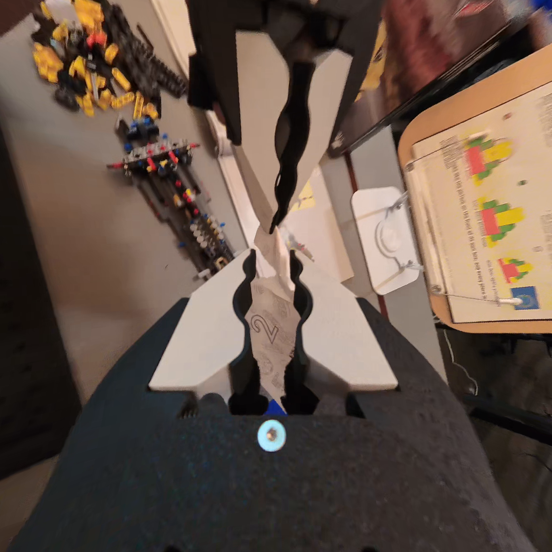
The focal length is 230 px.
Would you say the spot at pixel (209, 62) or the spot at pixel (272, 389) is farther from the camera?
the spot at pixel (272, 389)

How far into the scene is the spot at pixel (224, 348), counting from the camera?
7 centimetres

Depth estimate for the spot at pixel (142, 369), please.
7 centimetres

